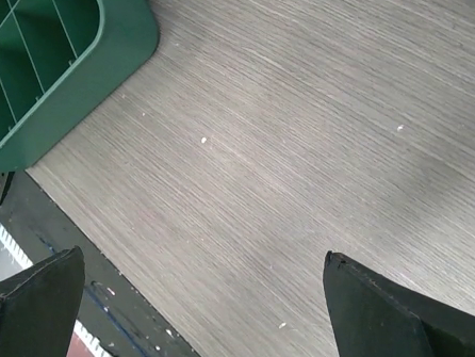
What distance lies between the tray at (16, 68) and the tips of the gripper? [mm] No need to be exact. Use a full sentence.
Measured at the fingertips, my distance to the tray is 425 mm.

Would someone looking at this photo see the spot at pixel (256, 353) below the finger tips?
Yes.

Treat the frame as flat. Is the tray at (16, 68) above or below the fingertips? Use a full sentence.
The tray at (16, 68) appears above the fingertips in the frame.

